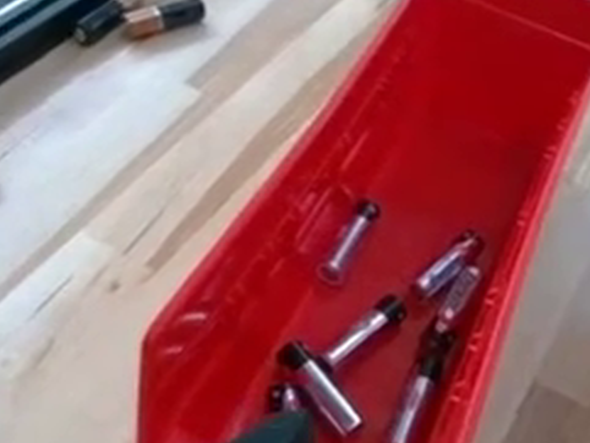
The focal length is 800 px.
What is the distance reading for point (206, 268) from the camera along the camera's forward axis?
0.262 metres

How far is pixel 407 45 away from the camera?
0.403 metres

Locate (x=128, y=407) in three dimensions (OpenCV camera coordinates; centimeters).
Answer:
(-6.8, 7.8, 33.9)

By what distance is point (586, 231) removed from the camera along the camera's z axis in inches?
16.86

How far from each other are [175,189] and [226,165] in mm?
31

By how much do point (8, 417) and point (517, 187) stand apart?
277 mm

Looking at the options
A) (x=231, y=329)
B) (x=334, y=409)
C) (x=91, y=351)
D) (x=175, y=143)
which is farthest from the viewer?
(x=175, y=143)

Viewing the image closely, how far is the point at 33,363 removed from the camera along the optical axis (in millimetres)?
350

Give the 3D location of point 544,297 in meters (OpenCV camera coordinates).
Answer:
(0.129, 0.039, 0.395)

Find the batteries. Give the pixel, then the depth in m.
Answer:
(363, 331), 0.354 m

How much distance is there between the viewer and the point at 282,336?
362mm

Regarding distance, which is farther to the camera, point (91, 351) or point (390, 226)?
point (390, 226)

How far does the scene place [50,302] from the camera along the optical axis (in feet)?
1.216

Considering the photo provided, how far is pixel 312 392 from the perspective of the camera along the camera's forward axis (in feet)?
1.098

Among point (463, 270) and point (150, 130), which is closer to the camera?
point (463, 270)

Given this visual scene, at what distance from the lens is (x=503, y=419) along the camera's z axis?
0.346m

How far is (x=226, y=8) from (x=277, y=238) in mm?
255
